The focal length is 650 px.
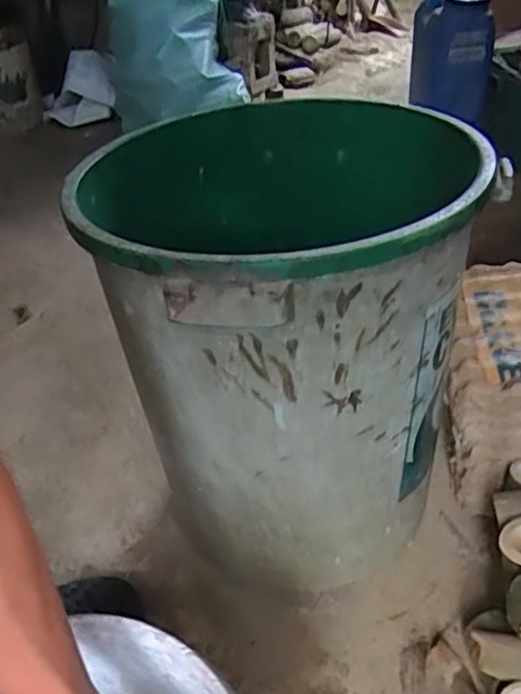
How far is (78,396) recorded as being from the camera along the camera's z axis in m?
1.24

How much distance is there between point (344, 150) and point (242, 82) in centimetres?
158.3

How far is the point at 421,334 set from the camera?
0.64 meters

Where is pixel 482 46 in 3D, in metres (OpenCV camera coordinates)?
(0.668, -0.903, 1.908)

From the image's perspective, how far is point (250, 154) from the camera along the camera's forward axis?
0.92 metres

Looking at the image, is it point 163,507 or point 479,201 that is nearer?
point 479,201

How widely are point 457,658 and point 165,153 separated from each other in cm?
74.4

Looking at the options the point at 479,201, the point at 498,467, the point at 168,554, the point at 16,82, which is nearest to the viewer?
the point at 479,201

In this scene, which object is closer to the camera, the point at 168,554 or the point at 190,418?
the point at 190,418

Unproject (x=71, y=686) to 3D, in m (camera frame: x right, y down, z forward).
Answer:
(-0.113, 0.203, 0.393)

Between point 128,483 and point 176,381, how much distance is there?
444mm

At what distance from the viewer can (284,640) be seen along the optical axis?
2.669ft

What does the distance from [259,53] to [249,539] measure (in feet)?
7.53

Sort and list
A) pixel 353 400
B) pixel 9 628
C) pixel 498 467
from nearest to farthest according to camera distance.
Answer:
pixel 9 628, pixel 353 400, pixel 498 467

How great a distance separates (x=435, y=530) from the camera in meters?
0.93

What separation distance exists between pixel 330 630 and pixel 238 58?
7.203ft

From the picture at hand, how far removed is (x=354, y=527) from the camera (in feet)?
2.54

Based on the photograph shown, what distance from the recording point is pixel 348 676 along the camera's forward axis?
77.2 cm

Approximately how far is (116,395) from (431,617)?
677 mm

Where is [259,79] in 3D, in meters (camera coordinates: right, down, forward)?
(-0.003, -1.083, 2.574)

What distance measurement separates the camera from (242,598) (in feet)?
2.82

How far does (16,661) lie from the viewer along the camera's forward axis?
372 millimetres

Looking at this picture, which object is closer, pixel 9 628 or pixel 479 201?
pixel 9 628
